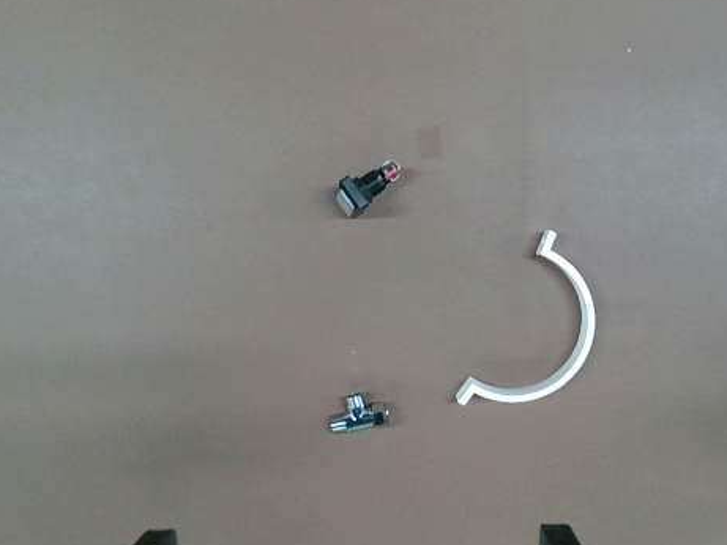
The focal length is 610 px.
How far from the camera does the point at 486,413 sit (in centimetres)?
62.3

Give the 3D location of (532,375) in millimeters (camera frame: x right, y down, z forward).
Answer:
(175, 107, 618)

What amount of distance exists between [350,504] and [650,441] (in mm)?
323

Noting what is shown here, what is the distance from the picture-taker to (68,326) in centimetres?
65.3

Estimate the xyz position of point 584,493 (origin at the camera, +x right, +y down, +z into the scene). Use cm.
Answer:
(23.4, 23.4, 61.9)

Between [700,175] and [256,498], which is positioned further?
[256,498]

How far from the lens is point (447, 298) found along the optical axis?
2.041 feet

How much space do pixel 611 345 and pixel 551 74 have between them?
0.280m

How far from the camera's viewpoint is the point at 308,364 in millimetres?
635

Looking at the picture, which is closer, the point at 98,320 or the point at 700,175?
the point at 700,175

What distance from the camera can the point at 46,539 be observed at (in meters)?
0.664

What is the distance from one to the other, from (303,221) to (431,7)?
0.805ft

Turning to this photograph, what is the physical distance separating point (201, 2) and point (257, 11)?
0.057m

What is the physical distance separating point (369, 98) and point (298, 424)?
0.341m

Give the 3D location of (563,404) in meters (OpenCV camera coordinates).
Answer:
(0.208, 0.137, 0.617)

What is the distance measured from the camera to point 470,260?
61.9 centimetres

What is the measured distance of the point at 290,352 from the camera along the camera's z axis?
63.6cm

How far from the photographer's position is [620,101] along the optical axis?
60.2cm

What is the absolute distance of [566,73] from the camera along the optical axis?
605mm

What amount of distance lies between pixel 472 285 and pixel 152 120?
14.33 inches
